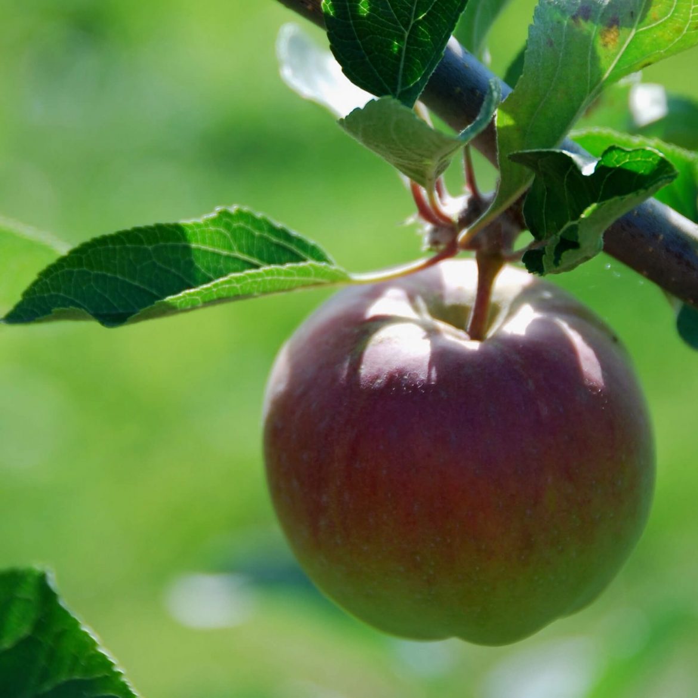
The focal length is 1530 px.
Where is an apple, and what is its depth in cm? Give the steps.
Pixel: (456, 455)
Edges: (269, 388), (644, 519)
Apparent size = √((644 − 269)² + (519 − 388)²) = 397 px
Physical size ≈ 7.7 cm
Depth = focal length × physical size / apparent size = 1530 × 7.7 / 397 = 29.7 cm
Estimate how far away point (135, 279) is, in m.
0.278
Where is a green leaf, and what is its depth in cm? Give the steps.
Pixel: (584, 200)
Edges: (524, 255), (655, 151)
Apparent size = √((655 − 524)² + (255 − 151)²) = 167 px
Physical size ≈ 2.8 cm
Depth = focal length × physical size / apparent size = 1530 × 2.8 / 167 = 25.7 cm
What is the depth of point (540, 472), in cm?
28.8
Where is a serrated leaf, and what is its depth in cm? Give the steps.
Pixel: (175, 269)
Edges: (8, 314), (320, 250)
Apparent size = √((320 − 8)² + (314 − 250)²) = 318 px
Physical size ≈ 5.9 cm
Depth = focal length × physical size / apparent size = 1530 × 5.9 / 318 = 28.4 cm
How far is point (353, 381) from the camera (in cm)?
29.7
